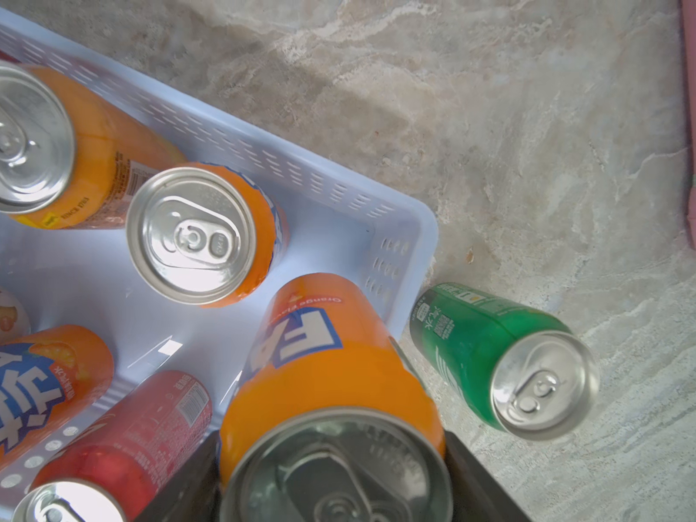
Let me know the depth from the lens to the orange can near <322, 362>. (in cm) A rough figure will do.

7 cm

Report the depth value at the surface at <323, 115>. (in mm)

236 mm

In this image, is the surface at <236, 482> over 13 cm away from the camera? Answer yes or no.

No

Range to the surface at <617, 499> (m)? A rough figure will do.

0.30 m

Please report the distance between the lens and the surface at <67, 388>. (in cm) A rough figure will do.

18 cm

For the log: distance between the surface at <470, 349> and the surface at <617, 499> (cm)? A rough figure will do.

30 cm

